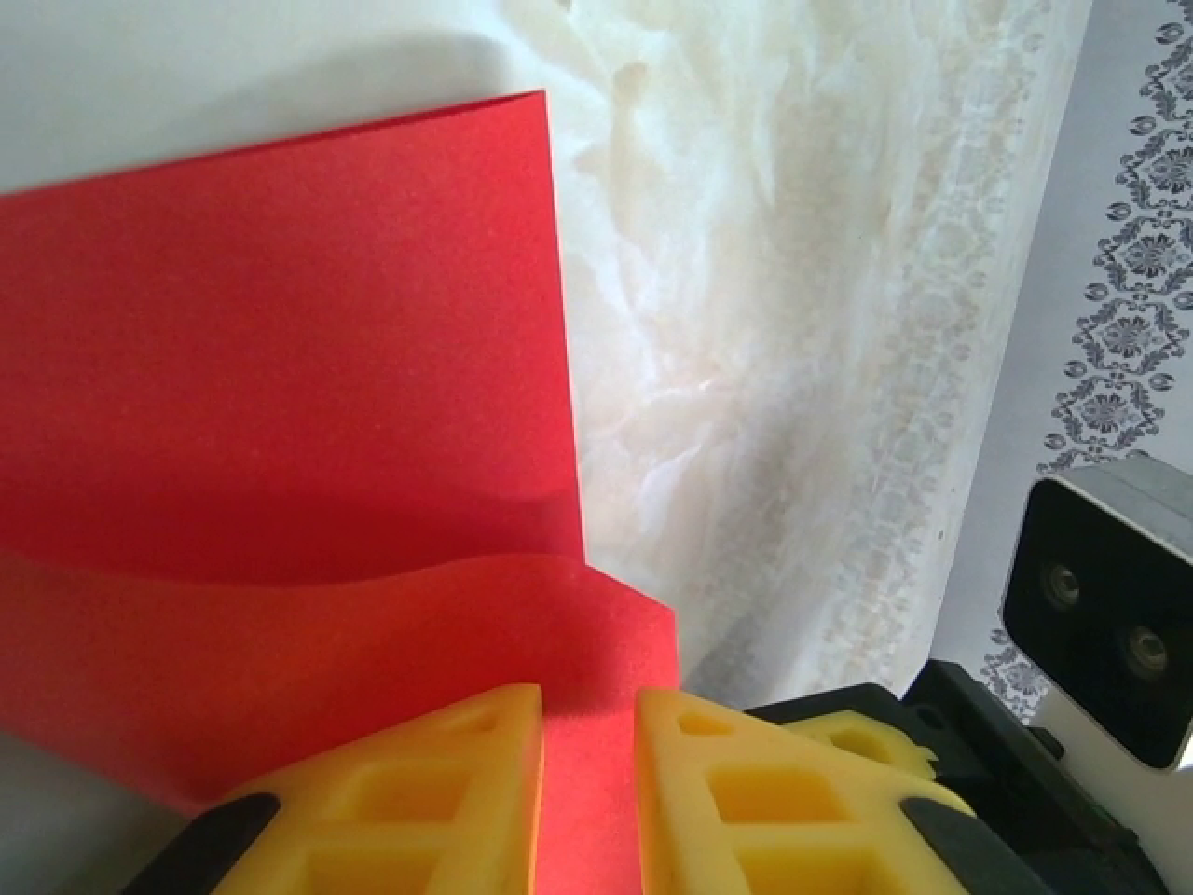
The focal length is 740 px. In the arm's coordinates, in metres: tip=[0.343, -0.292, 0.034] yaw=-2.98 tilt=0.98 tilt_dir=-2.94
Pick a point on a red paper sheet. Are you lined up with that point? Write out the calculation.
Red paper sheet: pixel (183, 690)
Going straight down, the gripper lands at: (551, 702)
Error right in the picture ≈ -0.039 m
Error up in the picture ≈ 0.025 m
Picture right, in the arm's axes = (cos(yaw), sin(yaw)) = (cos(-2.98), sin(-2.98)) = (-0.987, -0.161)
Picture up, in the arm's axes = (-sin(yaw), cos(yaw)) = (0.161, -0.987)
Move = error right × picture right + error up × picture up = -0.039 × (-0.987, -0.161) + 0.025 × (0.161, -0.987) = (0.043, -0.018) m
Goal = tip + move = (0.343, -0.292) + (0.043, -0.018) = (0.386, -0.310) m
Length of the move = √(0.043² + (-0.018)²) = 0.047 m
Lined up (within 0.02 m)? 0.047 ≥ 0.02, so no
